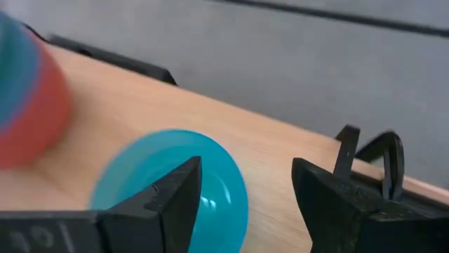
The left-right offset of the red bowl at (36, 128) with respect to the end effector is 7.1 in left.
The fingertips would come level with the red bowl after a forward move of 3.5 in.
